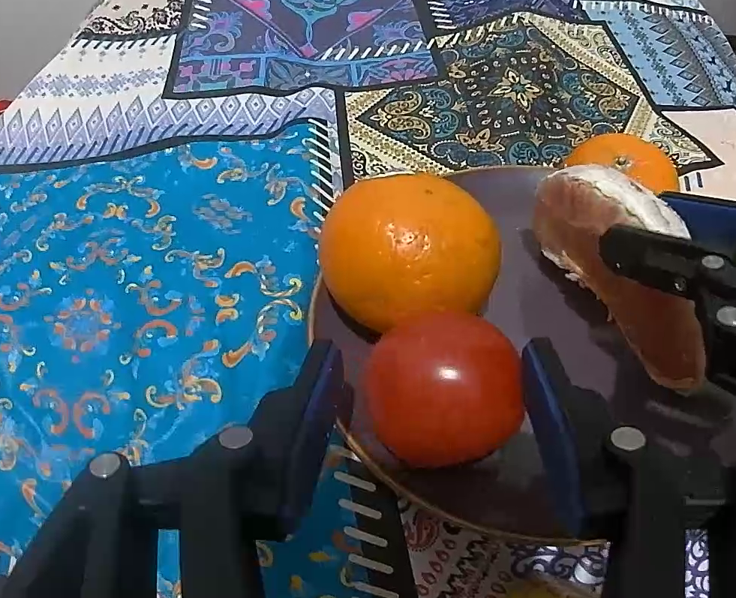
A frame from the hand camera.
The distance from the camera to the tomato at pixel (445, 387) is 4.6 inches.
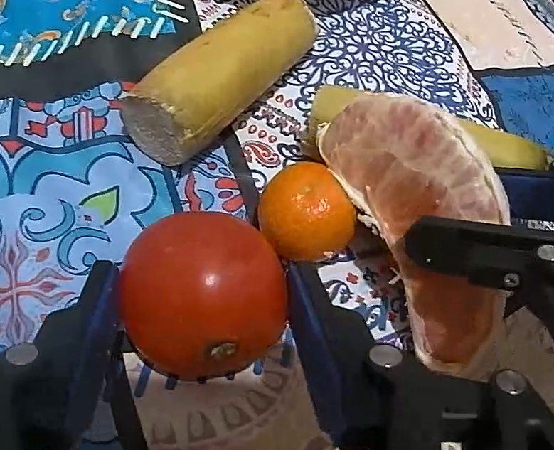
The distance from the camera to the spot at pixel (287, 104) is 7.9 inches.
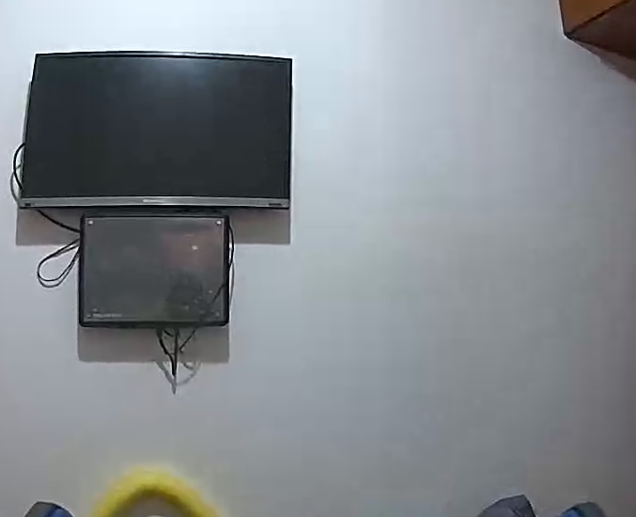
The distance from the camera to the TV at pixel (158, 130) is 57.7 inches.
